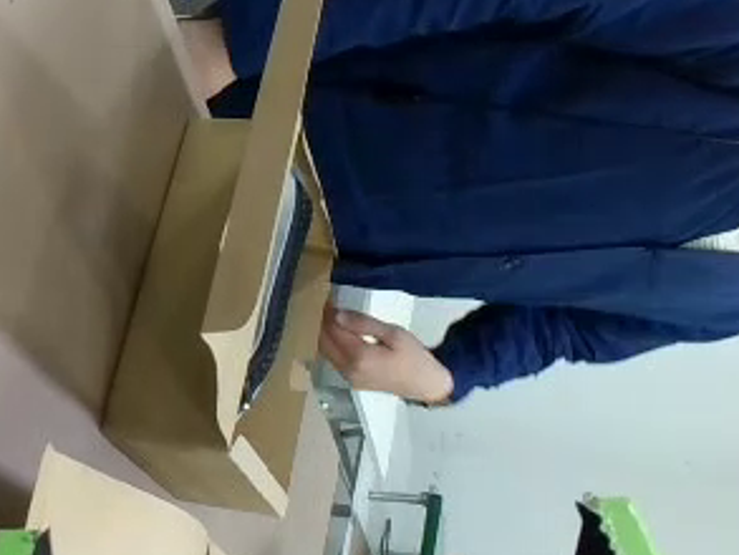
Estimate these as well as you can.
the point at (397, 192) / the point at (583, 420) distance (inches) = 125.9
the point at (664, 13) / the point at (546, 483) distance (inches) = 136.1
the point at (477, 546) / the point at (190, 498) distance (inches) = 134.8
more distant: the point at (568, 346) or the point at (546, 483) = point at (546, 483)
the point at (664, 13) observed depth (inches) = 30.6
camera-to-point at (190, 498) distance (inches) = 26.4
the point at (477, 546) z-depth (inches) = 153.0
